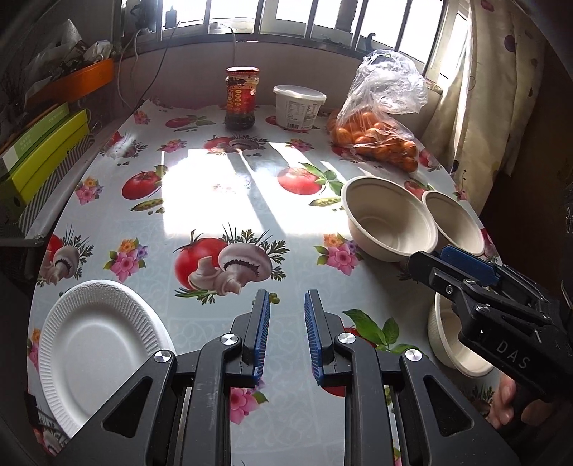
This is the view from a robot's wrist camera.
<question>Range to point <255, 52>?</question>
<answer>42.9cm.</answer>
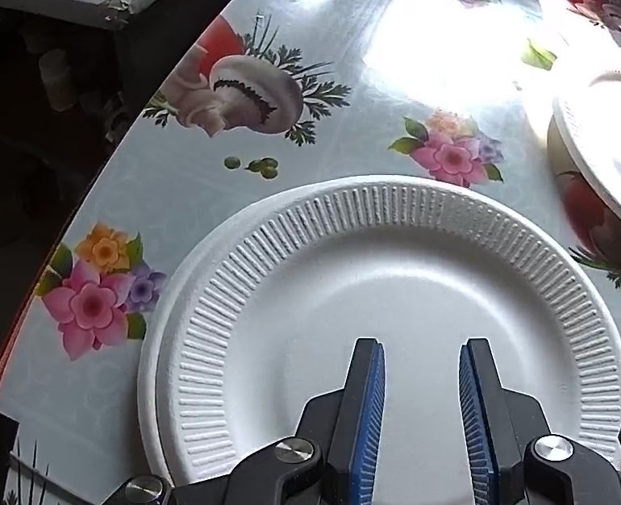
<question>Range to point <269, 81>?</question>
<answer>25.7cm.</answer>
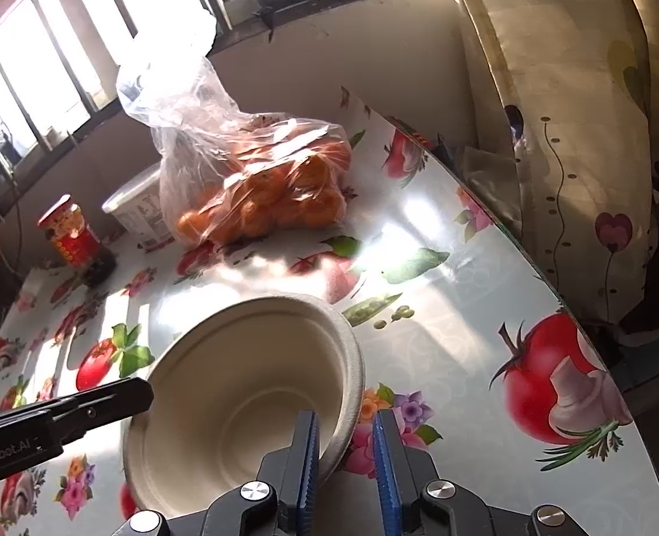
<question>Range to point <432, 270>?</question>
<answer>23.7cm.</answer>
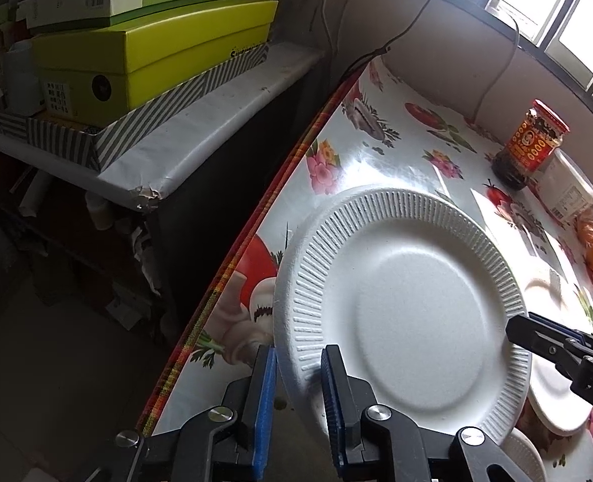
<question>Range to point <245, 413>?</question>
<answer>7.5cm.</answer>
